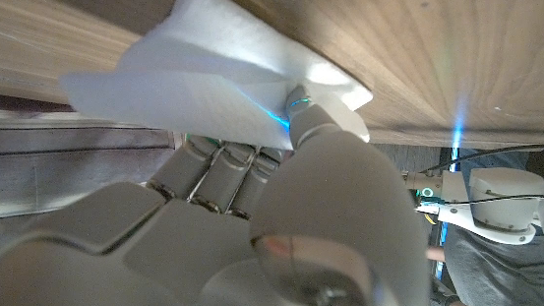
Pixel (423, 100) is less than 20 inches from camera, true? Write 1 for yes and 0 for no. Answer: 1
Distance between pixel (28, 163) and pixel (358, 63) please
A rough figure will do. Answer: 27 inches.
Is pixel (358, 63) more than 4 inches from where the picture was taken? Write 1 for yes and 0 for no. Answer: 1
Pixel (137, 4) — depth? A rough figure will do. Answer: 4 inches.
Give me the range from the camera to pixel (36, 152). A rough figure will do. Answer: 20 inches.
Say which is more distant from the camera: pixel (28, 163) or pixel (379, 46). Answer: Pixel (28, 163).
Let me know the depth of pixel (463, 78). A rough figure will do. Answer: 5 inches.
